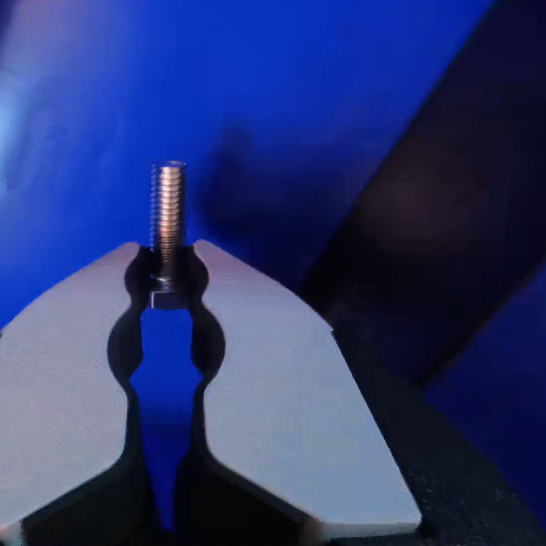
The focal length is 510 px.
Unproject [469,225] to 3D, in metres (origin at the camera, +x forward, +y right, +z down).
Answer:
(0.126, 0.040, -0.010)

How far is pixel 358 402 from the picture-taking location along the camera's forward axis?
85mm

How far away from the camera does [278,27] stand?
149mm

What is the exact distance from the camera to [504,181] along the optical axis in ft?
0.40

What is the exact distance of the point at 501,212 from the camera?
119 mm

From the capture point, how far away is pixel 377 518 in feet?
0.22

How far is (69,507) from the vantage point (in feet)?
0.20

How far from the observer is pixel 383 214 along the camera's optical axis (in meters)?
0.16

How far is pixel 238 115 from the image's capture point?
15.8 centimetres

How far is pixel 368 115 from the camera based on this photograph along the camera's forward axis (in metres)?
0.17
